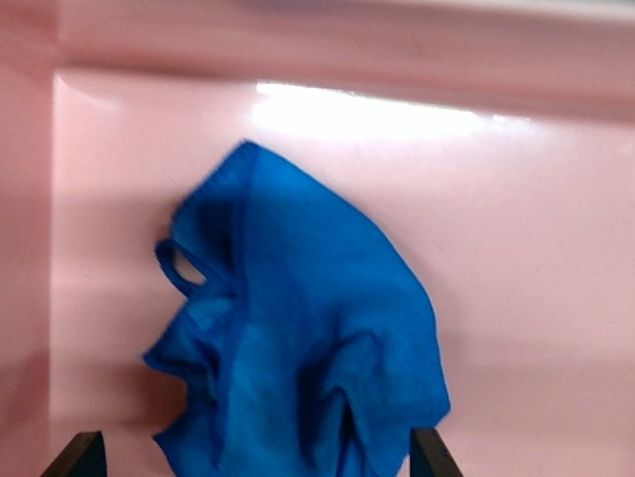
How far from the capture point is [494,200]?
22.6cm

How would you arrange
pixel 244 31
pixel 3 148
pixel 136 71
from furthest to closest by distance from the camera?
pixel 136 71 > pixel 3 148 > pixel 244 31

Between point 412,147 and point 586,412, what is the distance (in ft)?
0.485

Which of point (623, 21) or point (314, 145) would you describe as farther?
point (314, 145)

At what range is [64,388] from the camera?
24.0 cm

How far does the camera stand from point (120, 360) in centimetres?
23.8

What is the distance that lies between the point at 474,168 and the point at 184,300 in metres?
0.141

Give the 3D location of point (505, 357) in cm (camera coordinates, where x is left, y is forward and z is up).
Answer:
(-8.5, 23.8, -5.5)

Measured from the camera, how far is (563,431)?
24.4 cm

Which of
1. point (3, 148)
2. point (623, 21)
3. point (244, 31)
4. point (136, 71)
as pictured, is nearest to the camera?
point (623, 21)

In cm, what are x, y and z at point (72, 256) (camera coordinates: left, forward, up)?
(11.2, 23.0, -0.8)

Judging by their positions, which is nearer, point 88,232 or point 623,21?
point 623,21

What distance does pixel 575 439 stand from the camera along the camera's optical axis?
0.244 metres

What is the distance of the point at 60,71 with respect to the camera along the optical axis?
0.704 feet

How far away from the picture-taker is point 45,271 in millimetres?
228

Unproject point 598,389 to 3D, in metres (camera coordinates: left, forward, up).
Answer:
(-0.129, 0.240, -0.070)

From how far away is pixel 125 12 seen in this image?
14.8 centimetres

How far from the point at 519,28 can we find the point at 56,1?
0.127m

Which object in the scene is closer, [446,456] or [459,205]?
[446,456]

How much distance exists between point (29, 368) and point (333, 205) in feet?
0.503

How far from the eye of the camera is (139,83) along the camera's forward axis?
217 mm

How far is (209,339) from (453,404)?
0.118 metres

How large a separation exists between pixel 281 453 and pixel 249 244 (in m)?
0.081
